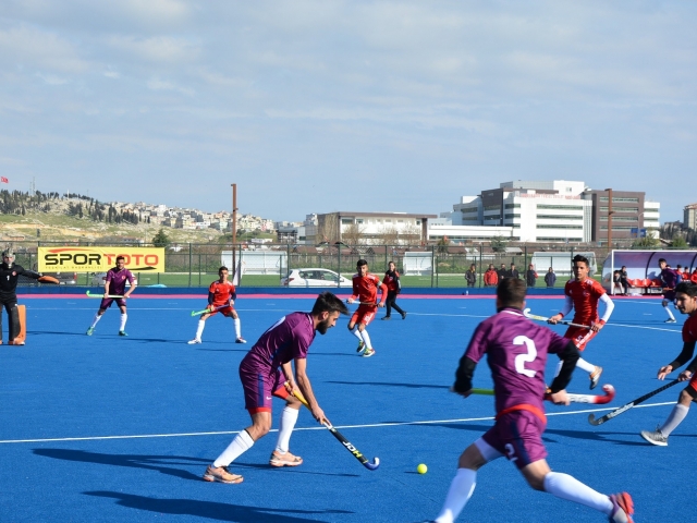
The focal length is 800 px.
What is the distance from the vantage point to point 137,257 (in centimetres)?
3886

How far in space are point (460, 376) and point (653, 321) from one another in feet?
76.3

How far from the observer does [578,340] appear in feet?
41.0

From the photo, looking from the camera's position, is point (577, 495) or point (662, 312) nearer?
point (577, 495)

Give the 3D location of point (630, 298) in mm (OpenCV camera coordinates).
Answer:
(13806, 1793, 40066)

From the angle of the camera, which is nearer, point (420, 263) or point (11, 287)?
point (11, 287)

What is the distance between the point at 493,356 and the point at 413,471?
280 centimetres

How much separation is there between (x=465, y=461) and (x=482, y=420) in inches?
194

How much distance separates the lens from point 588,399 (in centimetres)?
620

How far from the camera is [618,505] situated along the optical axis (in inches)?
204

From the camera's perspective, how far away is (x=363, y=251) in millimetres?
60861

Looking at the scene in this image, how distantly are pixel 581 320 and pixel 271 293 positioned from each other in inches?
1122

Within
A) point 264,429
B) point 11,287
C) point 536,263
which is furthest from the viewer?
point 536,263

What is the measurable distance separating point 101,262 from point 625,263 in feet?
86.5

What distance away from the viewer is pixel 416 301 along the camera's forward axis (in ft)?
120

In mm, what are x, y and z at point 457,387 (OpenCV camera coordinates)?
(716, 825, 5299)

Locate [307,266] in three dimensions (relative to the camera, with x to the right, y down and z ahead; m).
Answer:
(-2.68, 0.32, 52.50)

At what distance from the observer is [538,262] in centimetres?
5055

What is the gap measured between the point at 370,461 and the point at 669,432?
346 centimetres

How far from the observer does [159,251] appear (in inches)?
1540

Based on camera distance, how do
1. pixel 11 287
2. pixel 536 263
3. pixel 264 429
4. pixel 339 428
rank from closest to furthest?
pixel 264 429 < pixel 339 428 < pixel 11 287 < pixel 536 263

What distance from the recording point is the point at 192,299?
3681cm

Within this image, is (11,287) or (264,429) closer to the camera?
(264,429)
